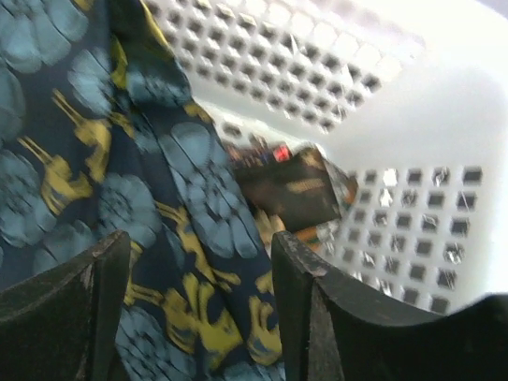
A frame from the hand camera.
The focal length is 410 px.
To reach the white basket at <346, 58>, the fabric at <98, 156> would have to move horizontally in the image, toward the right.
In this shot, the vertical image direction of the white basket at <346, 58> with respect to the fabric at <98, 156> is up.
